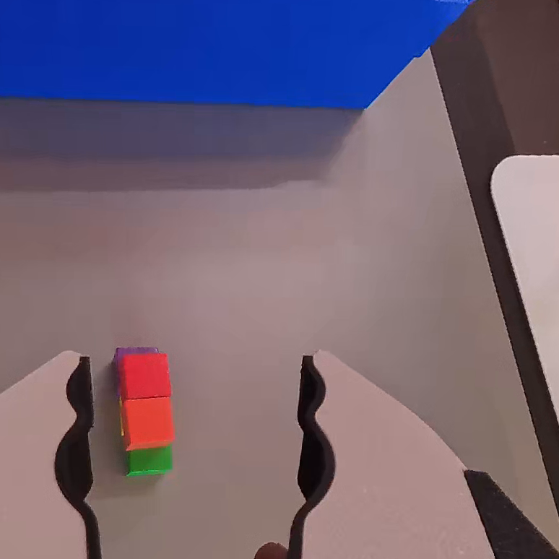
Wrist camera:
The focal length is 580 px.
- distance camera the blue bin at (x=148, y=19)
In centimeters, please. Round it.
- 30 centimeters
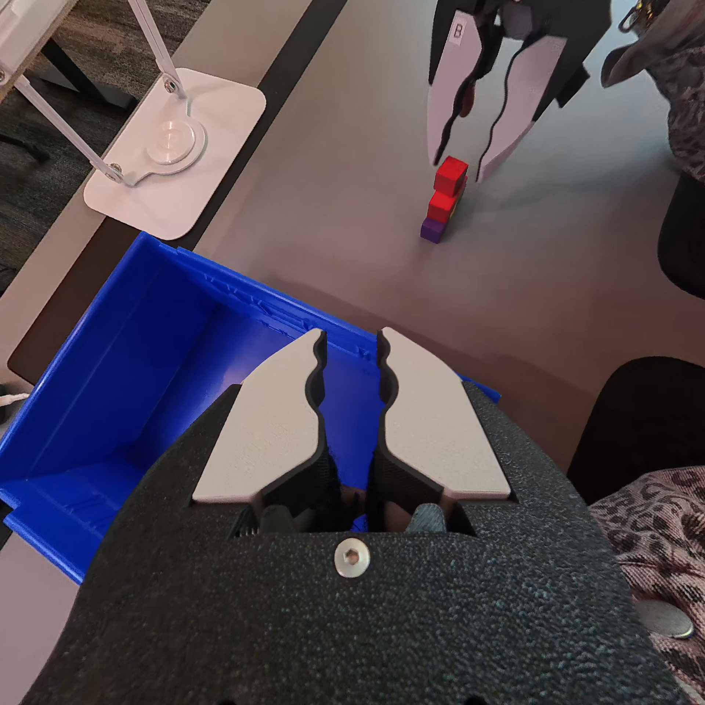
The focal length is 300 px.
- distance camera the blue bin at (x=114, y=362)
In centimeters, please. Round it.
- 25 centimeters
